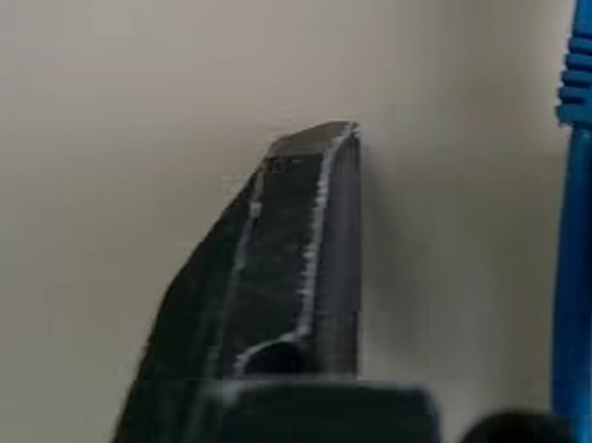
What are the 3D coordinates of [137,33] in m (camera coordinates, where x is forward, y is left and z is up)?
(0.115, 0.021, 0.025)

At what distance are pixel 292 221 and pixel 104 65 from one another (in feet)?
0.152

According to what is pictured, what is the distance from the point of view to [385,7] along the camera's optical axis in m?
0.108

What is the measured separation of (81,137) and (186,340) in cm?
5.2

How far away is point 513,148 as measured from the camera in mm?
98

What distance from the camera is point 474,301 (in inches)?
3.71

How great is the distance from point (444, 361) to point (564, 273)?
0.073 feet

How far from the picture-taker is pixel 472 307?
0.094 metres

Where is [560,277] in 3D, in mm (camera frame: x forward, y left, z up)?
(103, -33, -7)

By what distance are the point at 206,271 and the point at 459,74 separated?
4.5cm

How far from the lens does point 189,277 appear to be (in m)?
0.074

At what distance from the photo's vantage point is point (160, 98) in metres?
0.111

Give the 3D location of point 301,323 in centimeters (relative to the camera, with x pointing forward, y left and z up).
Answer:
(6.5, -0.1, -0.7)

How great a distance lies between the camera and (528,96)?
0.100 m

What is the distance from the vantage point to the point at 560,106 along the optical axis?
10.4 cm

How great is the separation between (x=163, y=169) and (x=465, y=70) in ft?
0.127

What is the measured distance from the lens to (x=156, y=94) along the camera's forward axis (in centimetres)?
11.1
